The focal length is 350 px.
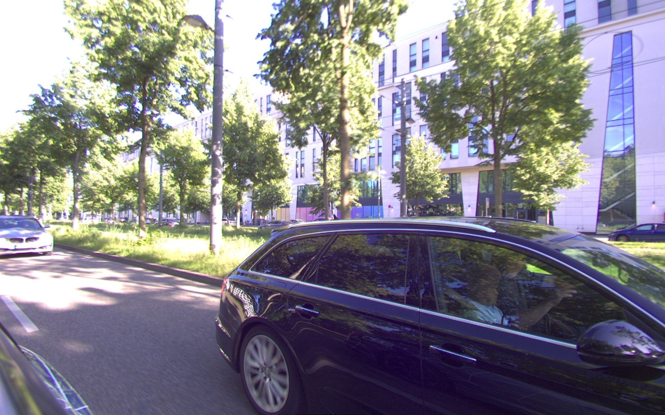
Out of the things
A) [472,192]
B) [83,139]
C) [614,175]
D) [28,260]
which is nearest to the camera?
[28,260]

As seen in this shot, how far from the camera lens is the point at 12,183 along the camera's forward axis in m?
32.2

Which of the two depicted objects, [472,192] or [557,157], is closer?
[557,157]

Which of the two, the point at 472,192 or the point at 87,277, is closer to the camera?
the point at 87,277

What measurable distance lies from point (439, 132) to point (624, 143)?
25140 millimetres

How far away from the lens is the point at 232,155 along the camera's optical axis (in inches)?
1097

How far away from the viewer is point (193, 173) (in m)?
35.1

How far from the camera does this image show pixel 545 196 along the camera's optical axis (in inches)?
881

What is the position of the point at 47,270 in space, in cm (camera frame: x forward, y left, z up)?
(954, 773, -173)

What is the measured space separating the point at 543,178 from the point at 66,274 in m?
26.2

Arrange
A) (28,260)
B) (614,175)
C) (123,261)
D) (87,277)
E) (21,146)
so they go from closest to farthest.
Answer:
(87,277), (123,261), (28,260), (21,146), (614,175)

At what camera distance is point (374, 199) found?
4950 cm

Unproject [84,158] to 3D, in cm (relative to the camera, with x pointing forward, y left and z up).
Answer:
(2137, 1504, 287)

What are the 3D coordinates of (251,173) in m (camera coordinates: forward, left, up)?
(27.56, 6.06, 2.57)

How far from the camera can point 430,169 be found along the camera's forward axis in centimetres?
2989

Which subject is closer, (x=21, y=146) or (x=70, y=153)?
(x=70, y=153)

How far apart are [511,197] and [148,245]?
36932 millimetres

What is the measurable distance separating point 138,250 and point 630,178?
42.4m

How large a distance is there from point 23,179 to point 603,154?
53.9 m

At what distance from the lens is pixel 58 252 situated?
574 inches

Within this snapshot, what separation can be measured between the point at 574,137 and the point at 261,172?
20.1m

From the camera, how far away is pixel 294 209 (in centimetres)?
6023

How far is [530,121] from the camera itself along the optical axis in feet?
44.8
